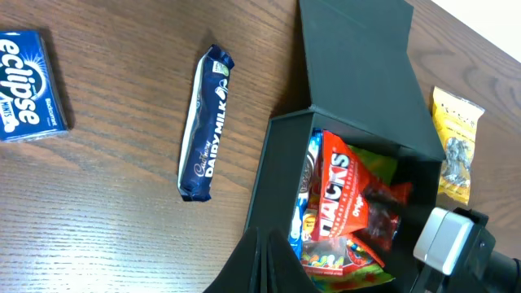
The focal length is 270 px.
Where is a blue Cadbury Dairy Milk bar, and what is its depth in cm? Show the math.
Position in the image: (205, 120)
Edges: (190, 200), (218, 47)
Apparent size = √((218 - 190)² + (200 - 47)²) = 156 px
Actual size ≈ 14.7 cm
Distance from the camera = focal length × actual size / apparent size = 270 × 14.7 / 156 = 25.4 cm
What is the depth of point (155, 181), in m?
0.250
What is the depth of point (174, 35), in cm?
25.8
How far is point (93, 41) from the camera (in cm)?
22.9
